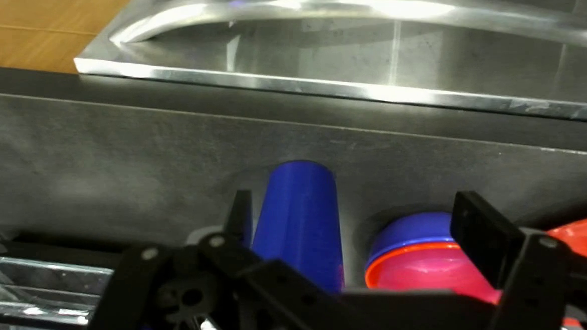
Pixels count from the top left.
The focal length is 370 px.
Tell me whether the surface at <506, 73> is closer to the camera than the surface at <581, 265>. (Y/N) N
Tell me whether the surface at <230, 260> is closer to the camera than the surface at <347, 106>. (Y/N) Y
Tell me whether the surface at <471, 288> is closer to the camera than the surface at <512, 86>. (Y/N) N
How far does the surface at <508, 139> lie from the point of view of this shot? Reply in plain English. It's roughly 28.3 cm from the lens.
